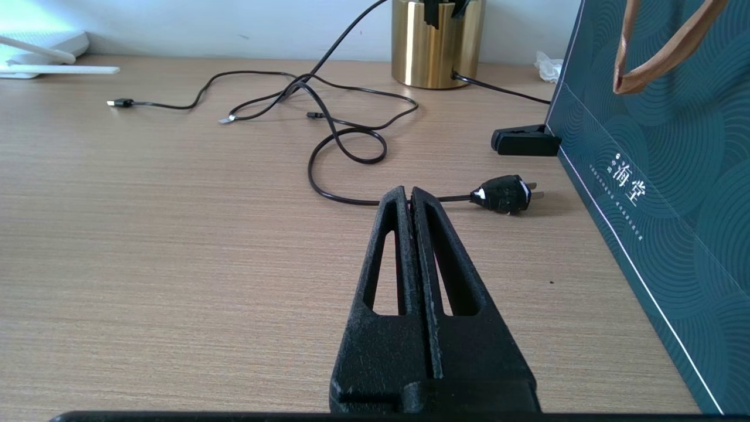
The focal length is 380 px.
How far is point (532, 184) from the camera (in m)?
0.31
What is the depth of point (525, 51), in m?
0.56
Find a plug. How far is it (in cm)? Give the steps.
Position in the image: (504, 194)
Edges: (501, 176), (511, 214)
Size in the image = √((511 − 501)² + (214 − 176)²) = 39 px
Physical size ≈ 3.1 cm
Depth = focal length × physical size / size in the image = 380 × 3.1 / 39 = 30.2 cm
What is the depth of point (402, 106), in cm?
45.5
